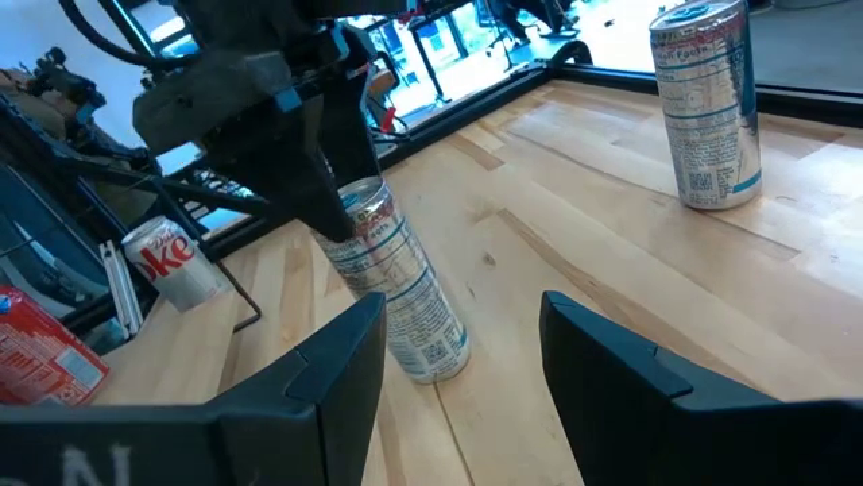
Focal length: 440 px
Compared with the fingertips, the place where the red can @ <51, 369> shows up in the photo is lower.
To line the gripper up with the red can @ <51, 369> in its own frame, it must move 17.1 cm down.
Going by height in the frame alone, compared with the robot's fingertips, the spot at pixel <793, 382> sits lower.
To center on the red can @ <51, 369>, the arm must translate left.
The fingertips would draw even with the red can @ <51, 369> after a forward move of 20.6 cm.
